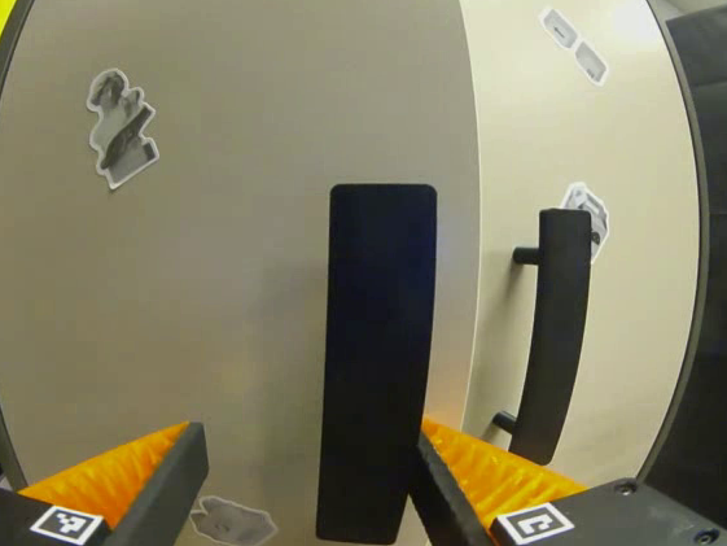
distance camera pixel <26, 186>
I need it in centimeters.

15.6 cm.

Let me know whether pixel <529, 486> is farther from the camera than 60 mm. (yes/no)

Yes.

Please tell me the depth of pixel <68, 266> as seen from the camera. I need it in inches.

6.3 in.

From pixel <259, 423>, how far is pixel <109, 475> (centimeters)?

7.5 cm.

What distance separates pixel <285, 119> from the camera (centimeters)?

14.9 cm.

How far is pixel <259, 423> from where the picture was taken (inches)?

6.3 in.

